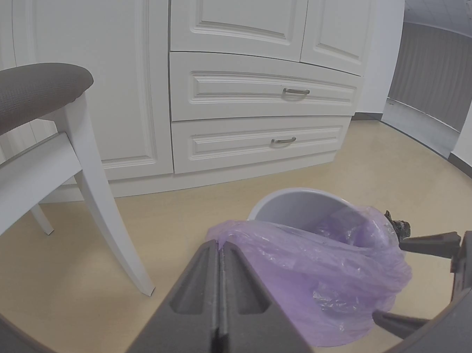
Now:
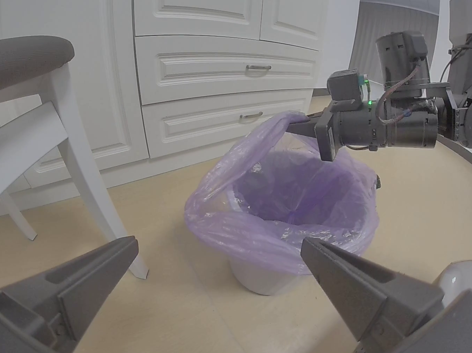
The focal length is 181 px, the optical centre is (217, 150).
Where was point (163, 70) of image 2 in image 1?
[196, 88]
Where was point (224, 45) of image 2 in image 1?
[261, 65]
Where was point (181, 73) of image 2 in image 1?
[214, 92]
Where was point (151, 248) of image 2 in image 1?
[161, 266]
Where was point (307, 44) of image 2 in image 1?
[349, 69]
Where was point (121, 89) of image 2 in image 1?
[152, 104]
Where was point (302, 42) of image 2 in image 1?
[344, 67]
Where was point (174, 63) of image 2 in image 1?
[208, 81]
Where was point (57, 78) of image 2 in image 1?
[72, 109]
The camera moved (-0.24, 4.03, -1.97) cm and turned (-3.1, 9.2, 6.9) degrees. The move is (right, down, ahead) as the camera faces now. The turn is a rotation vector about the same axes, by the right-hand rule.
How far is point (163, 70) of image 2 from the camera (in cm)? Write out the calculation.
Match in image 1: (196, 88)
Lens distortion: too large to triangulate
Depth ≈ 45.4 cm
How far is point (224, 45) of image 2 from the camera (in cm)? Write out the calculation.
Match in image 1: (261, 65)
Lens distortion: too large to triangulate
Depth ≈ 49.5 cm
